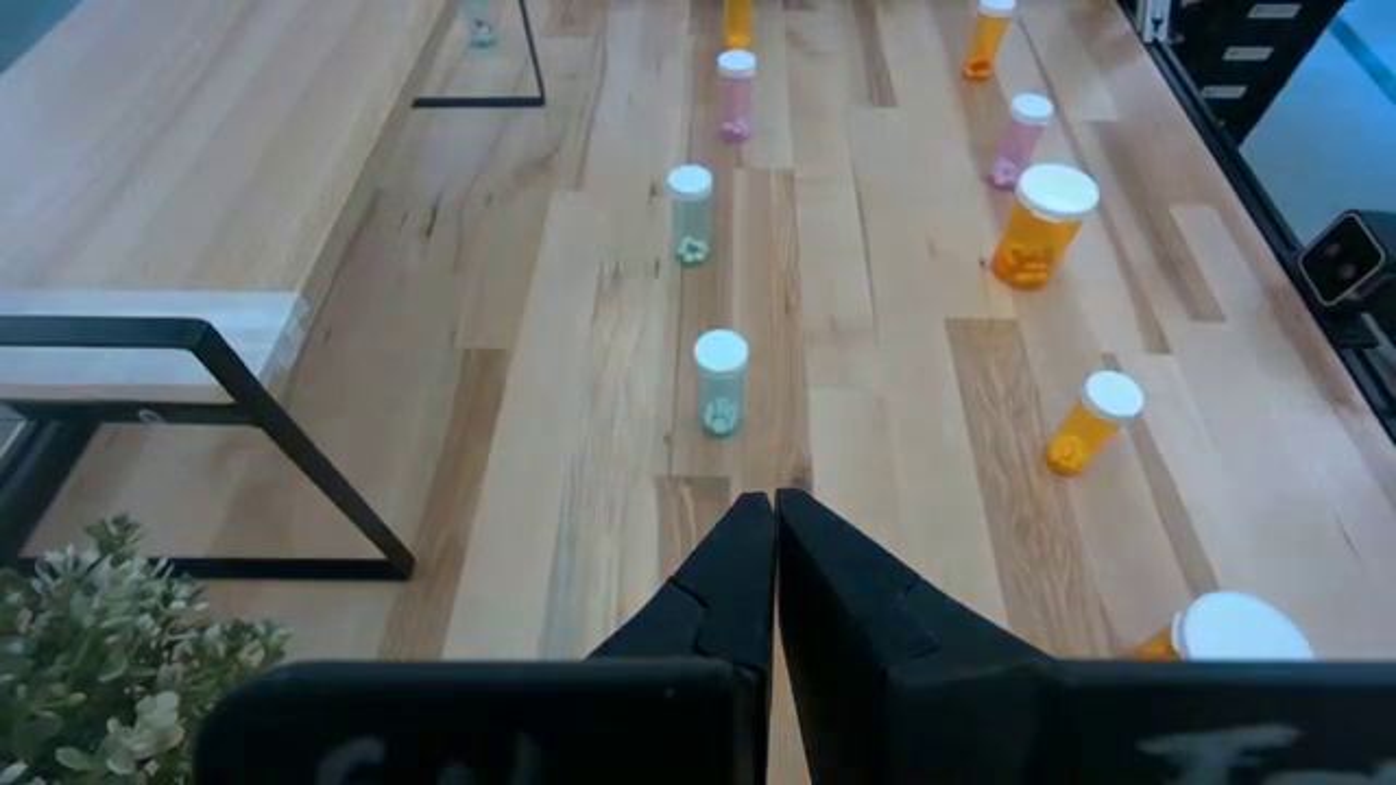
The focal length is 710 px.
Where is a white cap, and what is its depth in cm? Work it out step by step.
Location: (1229, 629)
Opposite edges: (1174, 625), (1294, 625)
Size in the image = 1294 - 1174 = 120 px
Physical size: about 4.4 cm
Depth = focal length * physical size / size in the image = 710 * 4.4 / 120 = 26.0 cm
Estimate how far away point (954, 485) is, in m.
0.374
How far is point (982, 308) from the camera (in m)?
0.445
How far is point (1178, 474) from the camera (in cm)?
37.6
